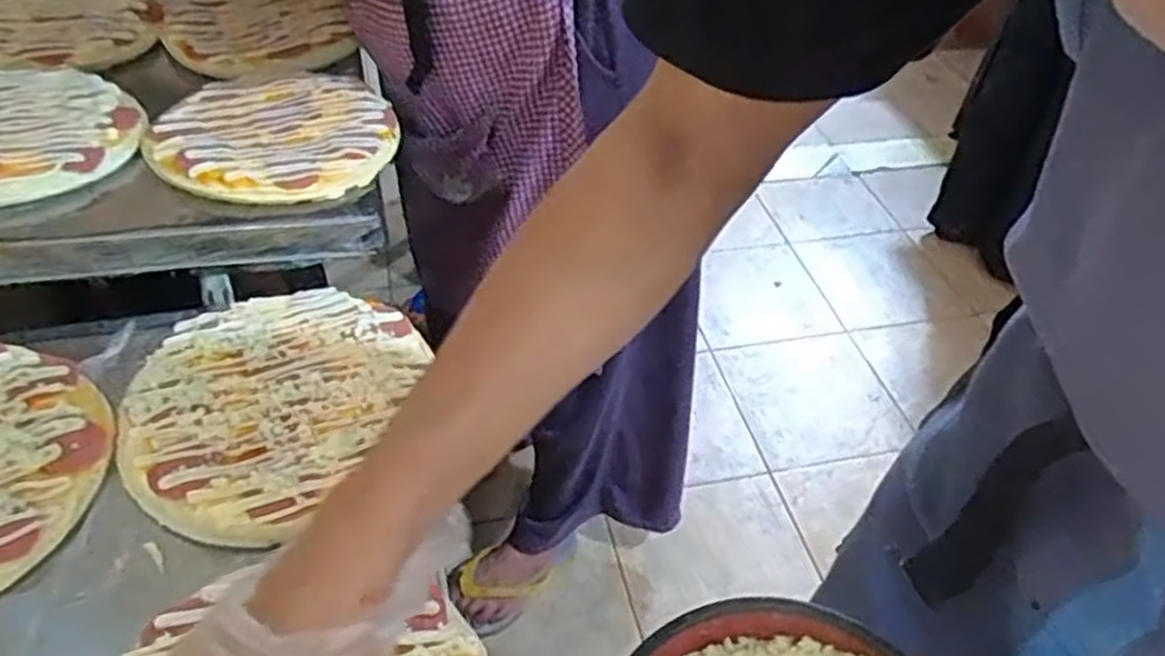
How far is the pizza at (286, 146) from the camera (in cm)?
68.2
